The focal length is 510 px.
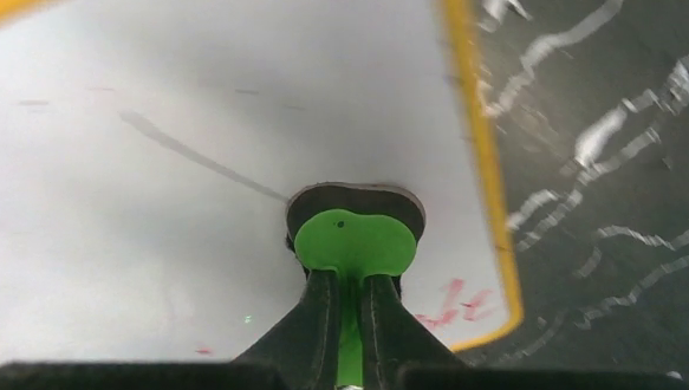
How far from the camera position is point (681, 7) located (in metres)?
0.196

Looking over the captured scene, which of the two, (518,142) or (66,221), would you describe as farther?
(518,142)

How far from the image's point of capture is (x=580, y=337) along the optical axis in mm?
234

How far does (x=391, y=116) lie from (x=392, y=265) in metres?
0.038

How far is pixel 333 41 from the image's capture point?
0.104 m

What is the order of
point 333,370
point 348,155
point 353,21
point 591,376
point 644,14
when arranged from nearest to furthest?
point 591,376 → point 333,370 → point 353,21 → point 348,155 → point 644,14

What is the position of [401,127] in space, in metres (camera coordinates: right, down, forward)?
(0.014, -0.016, 0.122)

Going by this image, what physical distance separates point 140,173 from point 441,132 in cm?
7.4

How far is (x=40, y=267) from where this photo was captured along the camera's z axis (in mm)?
147

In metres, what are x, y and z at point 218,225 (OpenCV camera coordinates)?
(-0.034, 0.008, 0.141)

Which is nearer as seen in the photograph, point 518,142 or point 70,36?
point 70,36

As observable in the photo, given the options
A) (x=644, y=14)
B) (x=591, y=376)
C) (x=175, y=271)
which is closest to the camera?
(x=591, y=376)

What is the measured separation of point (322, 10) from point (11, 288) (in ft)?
0.410

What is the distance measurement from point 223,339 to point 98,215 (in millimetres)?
74

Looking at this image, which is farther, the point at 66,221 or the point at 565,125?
the point at 565,125

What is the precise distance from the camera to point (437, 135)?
0.416ft

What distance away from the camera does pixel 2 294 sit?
0.153m

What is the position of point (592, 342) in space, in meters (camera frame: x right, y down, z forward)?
(0.116, 0.069, 0.234)

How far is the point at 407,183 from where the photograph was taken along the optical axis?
0.136m

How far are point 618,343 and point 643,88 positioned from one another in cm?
11.7

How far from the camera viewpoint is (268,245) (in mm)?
149

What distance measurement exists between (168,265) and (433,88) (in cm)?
9.3

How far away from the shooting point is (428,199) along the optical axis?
0.468ft
